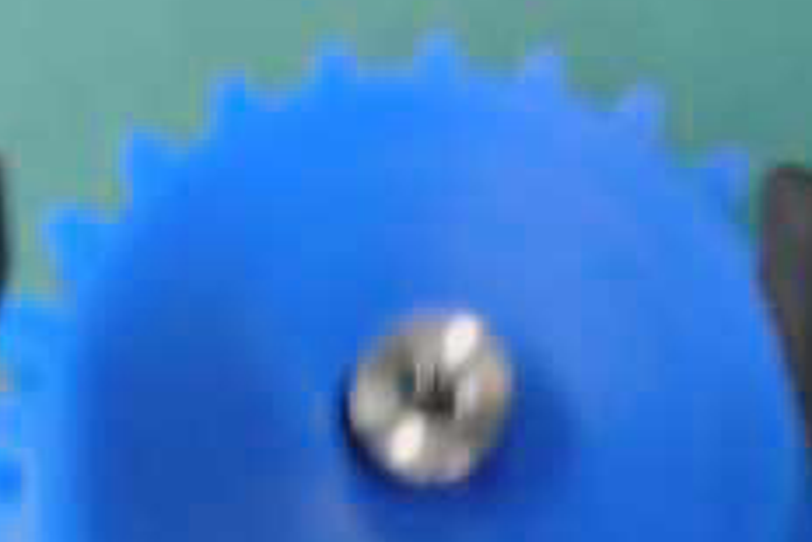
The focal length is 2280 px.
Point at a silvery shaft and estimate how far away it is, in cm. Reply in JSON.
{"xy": [432, 403], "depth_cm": 17.1}
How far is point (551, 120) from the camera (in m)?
0.185
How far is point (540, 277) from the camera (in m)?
0.179
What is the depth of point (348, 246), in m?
0.181
